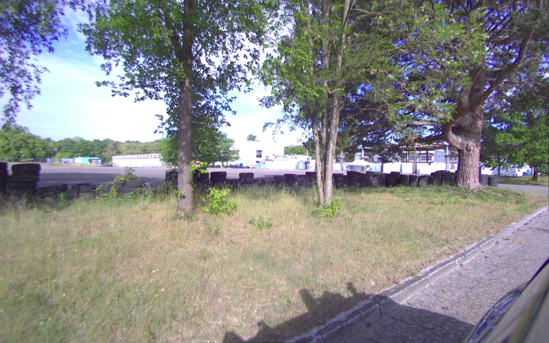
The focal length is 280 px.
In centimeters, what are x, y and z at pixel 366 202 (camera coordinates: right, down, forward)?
(292, 101, 869)

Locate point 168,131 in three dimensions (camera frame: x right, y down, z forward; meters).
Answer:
(-2.60, -0.91, 7.20)

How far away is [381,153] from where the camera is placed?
2056 centimetres

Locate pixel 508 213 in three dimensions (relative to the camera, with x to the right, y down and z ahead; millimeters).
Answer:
(7126, 1312, 8499)

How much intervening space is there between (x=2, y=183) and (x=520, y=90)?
23692 mm

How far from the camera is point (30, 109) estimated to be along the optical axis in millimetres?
6004

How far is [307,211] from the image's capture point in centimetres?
712

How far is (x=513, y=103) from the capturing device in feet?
67.2

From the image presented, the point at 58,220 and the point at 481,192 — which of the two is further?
the point at 481,192

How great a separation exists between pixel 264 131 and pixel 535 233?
7181mm

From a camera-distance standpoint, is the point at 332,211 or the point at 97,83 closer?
the point at 97,83

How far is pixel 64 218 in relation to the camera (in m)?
5.76

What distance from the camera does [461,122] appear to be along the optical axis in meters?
14.5

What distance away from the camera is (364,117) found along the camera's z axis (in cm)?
1369

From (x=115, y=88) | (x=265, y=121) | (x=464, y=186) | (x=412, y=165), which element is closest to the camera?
(x=115, y=88)

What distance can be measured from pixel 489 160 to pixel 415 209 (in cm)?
3260

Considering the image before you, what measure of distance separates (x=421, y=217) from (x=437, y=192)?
722cm

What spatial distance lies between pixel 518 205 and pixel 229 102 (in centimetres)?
1116

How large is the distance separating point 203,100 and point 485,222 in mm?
7534

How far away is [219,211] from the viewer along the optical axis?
246 inches

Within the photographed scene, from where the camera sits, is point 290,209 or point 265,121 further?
point 265,121

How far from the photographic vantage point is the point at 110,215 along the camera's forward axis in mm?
6044

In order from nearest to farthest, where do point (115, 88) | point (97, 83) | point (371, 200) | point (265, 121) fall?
1. point (97, 83)
2. point (115, 88)
3. point (265, 121)
4. point (371, 200)
